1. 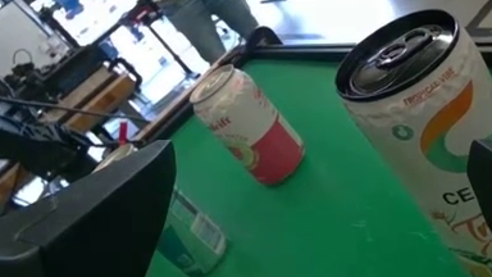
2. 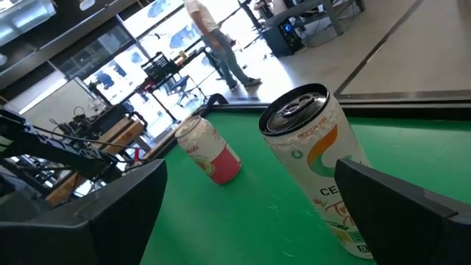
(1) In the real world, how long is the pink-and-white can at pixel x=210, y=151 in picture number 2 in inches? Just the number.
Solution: 5.4
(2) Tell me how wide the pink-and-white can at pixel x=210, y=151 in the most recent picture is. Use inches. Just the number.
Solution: 2.5
